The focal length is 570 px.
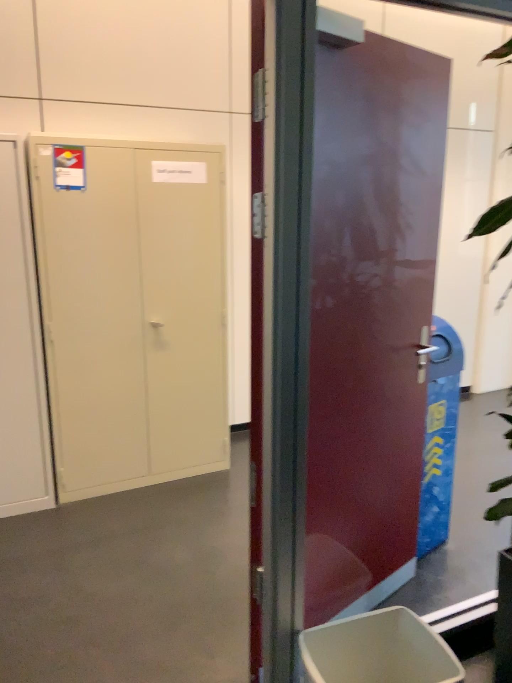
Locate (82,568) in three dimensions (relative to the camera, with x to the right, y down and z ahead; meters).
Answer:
(-0.76, 1.03, 2.52)

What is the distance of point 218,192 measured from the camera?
326cm

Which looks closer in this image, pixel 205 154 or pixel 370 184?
pixel 370 184

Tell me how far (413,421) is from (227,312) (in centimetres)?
180

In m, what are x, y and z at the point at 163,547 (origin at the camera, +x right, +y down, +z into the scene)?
(-0.43, 1.00, 2.68)

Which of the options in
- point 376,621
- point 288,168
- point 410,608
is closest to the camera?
point 288,168

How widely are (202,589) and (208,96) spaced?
274 centimetres

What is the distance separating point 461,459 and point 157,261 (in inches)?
90.9

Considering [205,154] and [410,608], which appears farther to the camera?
[205,154]

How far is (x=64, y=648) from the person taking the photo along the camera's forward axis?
207 centimetres

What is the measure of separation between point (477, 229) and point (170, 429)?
2.34m

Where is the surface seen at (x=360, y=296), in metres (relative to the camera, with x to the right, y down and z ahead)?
(0.36, -0.13, 1.94)

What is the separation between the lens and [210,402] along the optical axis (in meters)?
3.38

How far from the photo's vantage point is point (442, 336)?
236 centimetres

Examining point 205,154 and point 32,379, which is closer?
point 32,379

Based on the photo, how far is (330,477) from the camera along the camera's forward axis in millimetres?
2010

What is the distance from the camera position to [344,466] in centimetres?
204

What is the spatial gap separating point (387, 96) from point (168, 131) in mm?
1871

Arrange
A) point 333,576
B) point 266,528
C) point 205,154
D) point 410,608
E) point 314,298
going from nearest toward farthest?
point 314,298
point 266,528
point 333,576
point 410,608
point 205,154

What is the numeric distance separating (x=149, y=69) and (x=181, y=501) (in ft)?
8.06

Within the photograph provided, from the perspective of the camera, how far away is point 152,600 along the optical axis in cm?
232

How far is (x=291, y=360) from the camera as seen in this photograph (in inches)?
63.8

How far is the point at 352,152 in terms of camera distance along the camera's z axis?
5.92 ft
